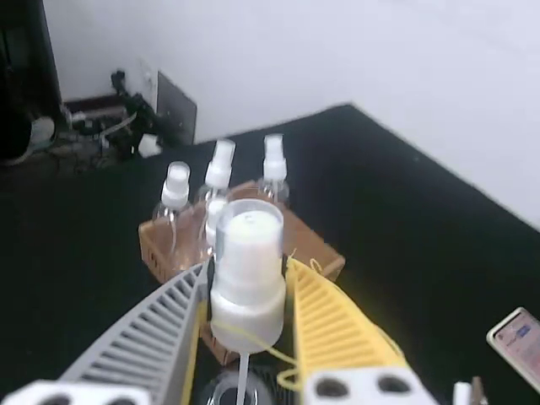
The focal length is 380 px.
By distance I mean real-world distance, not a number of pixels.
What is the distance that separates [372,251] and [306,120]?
0.301 m

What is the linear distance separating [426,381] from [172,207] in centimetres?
30.0

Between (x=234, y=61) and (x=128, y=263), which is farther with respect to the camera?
(x=234, y=61)

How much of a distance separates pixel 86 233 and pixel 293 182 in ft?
0.937

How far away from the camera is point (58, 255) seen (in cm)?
41.9

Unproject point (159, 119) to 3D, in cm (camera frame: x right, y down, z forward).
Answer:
(-39.3, -30.8, 150.1)

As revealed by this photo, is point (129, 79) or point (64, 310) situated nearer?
point (64, 310)

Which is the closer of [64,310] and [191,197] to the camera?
[64,310]

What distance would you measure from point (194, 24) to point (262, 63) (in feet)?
0.966

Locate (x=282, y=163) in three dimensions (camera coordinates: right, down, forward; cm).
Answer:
(2.3, -3.6, 39.4)

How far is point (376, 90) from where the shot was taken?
71.2 cm

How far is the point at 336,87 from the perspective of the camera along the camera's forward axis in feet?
2.556

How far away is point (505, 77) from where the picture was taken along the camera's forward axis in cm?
54.7

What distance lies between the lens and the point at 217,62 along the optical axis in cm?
105.9

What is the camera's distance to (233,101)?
3.518 feet

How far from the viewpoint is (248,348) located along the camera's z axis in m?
0.124

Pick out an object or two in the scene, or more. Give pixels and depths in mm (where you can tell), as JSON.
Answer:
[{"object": "thin white dip tube", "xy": [242, 380]}, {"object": "box", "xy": [320, 250], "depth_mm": 420}, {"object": "capped bottles", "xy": [175, 190], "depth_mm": 334}]

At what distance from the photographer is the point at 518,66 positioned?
0.529 meters
